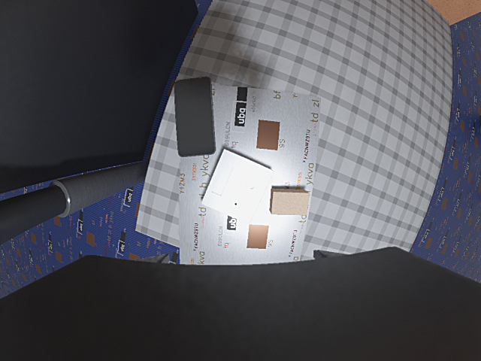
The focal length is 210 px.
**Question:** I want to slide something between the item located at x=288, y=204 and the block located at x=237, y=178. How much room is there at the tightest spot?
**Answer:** 1.1cm

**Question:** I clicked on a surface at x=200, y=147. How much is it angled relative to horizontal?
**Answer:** 0 degrees

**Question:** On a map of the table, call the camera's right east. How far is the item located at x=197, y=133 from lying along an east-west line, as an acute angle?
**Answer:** 86 degrees

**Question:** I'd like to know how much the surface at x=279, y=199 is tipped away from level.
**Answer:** 0 degrees

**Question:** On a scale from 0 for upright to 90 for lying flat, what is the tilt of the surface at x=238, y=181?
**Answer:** 90 degrees

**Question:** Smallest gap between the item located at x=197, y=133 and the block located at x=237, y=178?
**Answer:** 1.3cm

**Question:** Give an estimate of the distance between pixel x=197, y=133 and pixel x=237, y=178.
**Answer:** 10.6cm

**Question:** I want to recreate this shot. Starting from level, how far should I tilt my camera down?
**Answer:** 81 degrees

